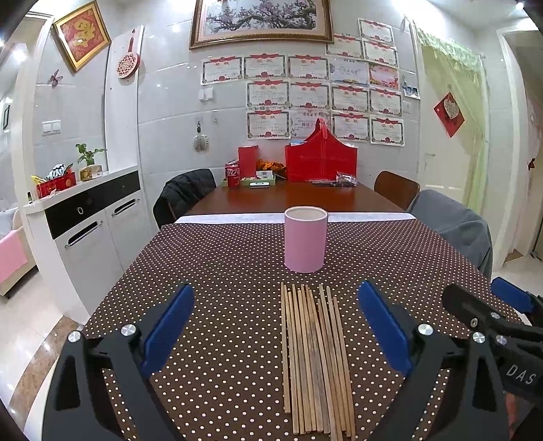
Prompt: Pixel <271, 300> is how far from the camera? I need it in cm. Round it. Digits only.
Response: 33

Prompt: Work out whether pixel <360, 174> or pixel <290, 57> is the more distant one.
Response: pixel <360, 174>

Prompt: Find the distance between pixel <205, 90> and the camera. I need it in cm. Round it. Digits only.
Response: 119

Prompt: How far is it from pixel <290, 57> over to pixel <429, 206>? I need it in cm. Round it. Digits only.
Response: 119

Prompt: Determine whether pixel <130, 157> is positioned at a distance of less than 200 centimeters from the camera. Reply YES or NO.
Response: YES.

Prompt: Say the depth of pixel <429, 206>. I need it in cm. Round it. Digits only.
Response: 69

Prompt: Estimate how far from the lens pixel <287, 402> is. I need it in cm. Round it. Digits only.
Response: 17

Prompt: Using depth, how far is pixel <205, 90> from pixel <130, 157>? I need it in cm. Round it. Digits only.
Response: 74

